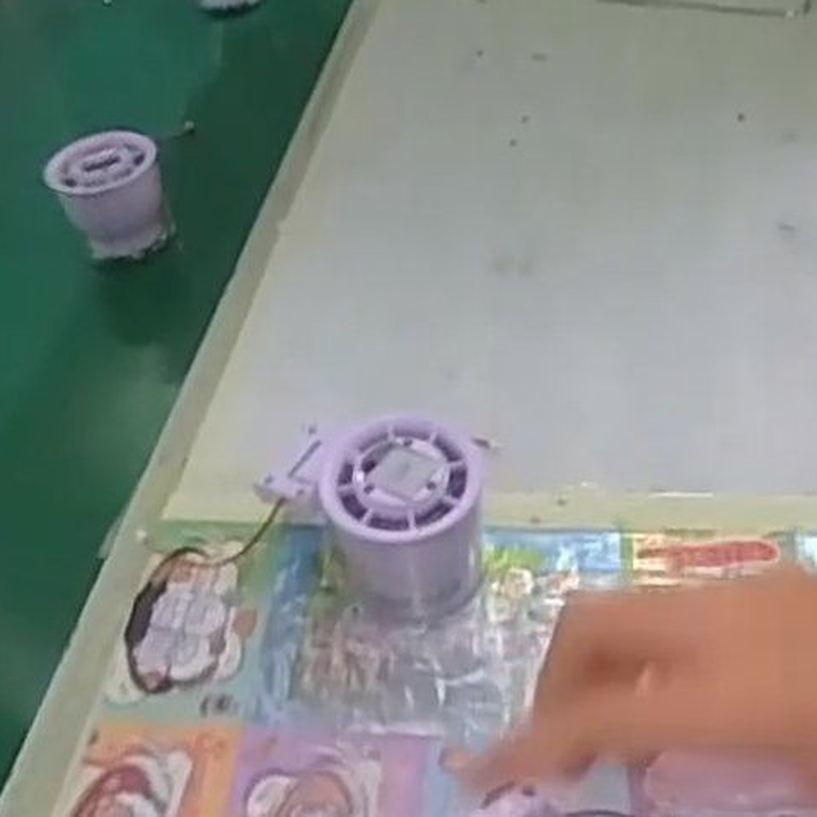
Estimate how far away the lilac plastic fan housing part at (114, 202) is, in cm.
68.2
